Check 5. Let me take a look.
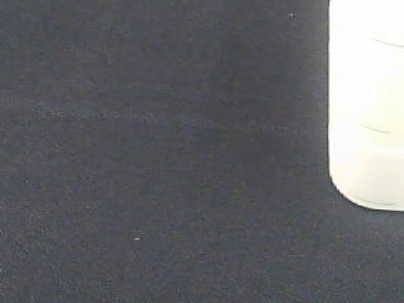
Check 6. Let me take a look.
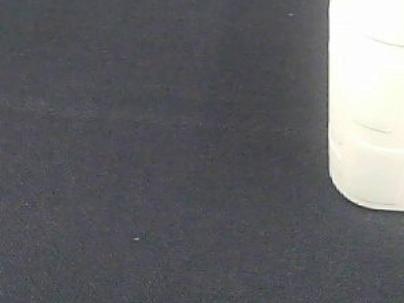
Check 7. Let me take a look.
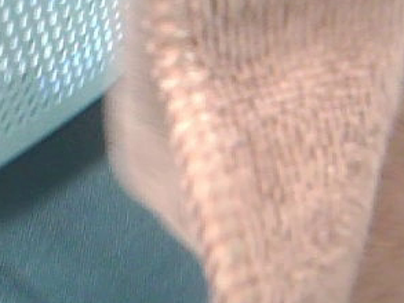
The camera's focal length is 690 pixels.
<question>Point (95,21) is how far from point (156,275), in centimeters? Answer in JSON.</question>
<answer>{"answer_cm": 17.3}</answer>
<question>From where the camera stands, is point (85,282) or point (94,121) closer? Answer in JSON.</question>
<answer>{"answer": "point (85,282)"}</answer>
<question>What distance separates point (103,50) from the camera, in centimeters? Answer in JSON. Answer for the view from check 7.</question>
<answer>{"answer_cm": 49.0}</answer>
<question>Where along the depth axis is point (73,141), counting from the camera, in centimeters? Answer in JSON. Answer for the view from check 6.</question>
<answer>{"answer_cm": 48.7}</answer>
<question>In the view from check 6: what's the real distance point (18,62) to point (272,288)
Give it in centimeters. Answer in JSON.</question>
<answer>{"answer_cm": 27.4}</answer>
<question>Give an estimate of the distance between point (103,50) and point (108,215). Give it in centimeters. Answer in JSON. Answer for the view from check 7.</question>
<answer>{"answer_cm": 11.7}</answer>
